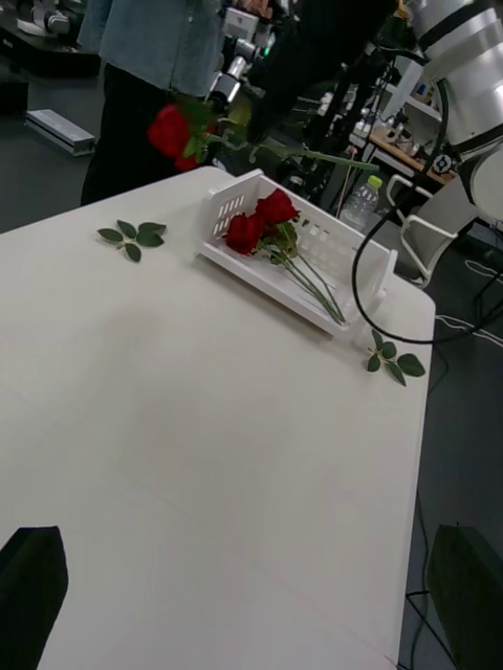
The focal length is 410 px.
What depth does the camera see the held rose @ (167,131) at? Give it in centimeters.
54.5 cm

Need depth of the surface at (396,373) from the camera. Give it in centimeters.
76.8 cm

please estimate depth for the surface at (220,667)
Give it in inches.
13.8 in

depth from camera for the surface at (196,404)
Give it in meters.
0.541 m

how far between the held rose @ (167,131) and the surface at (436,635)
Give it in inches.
63.9 in

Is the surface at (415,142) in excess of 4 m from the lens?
no

